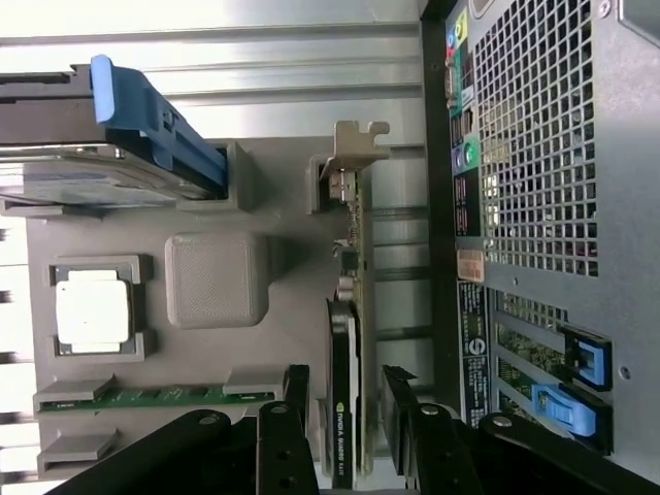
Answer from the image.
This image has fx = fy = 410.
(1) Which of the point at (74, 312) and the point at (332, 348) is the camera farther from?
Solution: point at (74, 312)
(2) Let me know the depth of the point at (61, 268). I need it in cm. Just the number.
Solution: 24.3
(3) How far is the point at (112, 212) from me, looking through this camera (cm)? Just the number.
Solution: 25.3
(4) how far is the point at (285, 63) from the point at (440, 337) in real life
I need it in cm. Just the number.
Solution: 20.2
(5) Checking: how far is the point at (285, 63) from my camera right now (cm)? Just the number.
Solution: 26.1
